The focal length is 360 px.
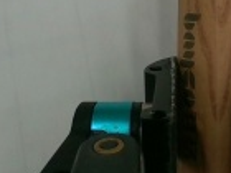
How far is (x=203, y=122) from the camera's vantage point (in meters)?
0.083

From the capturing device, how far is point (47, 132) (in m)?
0.116

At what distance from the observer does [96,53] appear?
0.391ft

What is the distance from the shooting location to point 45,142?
0.115 m

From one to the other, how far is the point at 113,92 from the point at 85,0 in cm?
3.4

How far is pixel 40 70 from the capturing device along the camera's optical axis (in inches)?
4.75

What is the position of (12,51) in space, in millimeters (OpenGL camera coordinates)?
(-33, 11, -124)

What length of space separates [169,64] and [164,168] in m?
0.027

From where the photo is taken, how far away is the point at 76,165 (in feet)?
0.209

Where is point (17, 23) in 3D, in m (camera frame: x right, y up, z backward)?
(-0.032, 0.021, -0.126)

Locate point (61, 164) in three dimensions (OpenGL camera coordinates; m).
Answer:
(-0.010, -0.014, -0.070)

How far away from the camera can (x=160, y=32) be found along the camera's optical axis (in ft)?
0.386

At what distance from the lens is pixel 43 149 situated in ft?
0.376

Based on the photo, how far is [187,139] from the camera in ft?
0.280
